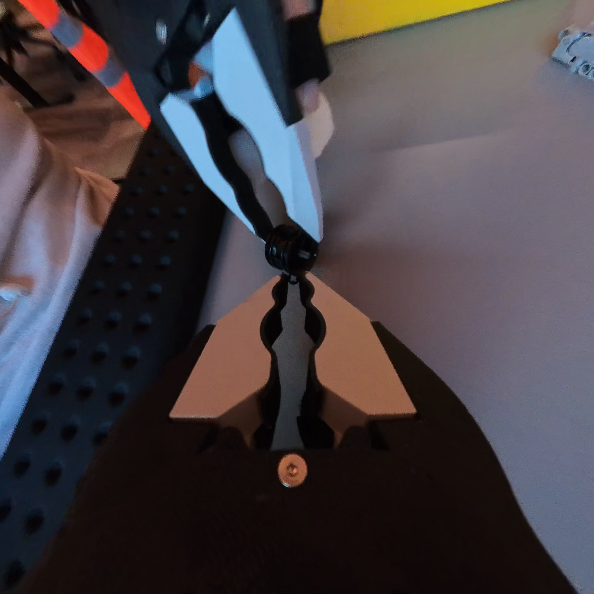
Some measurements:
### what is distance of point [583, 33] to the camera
about 18.2 centimeters

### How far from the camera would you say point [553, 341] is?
about 13.4 centimeters

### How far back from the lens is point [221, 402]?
about 6.7 centimeters

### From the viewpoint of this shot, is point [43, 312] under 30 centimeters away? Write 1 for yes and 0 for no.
1

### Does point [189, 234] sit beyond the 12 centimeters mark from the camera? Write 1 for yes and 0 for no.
1

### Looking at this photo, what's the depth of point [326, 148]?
about 21.5 centimeters

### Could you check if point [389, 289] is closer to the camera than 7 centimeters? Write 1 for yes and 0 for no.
0

